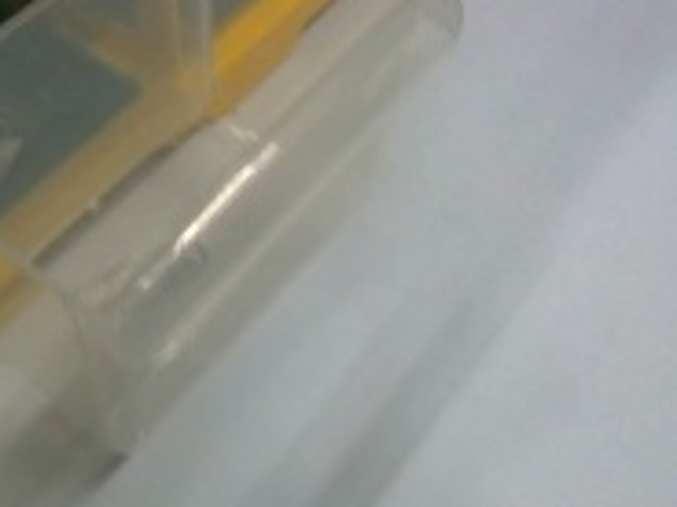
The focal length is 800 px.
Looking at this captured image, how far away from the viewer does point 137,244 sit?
0.264 metres

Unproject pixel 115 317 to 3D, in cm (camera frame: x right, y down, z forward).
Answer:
(-3.8, 1.1, 13.2)

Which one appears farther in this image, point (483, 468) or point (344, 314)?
point (344, 314)

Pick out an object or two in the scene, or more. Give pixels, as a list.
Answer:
- drawer [174, 200]

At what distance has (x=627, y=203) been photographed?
29.8cm

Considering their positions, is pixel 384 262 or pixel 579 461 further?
pixel 384 262

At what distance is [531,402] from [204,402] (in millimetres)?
98

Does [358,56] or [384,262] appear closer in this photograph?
[358,56]

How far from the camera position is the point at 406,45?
181mm

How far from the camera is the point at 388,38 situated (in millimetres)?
178

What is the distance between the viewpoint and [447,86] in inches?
12.75

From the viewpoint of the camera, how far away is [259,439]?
23.0 centimetres

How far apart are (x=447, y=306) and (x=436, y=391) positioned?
1.22 inches

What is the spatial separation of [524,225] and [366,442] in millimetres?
100

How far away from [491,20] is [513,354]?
0.514 feet

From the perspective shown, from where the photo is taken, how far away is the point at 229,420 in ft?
0.761

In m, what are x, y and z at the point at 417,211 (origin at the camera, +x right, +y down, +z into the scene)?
(0.026, -0.014, 0.286)

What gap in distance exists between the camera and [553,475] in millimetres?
234
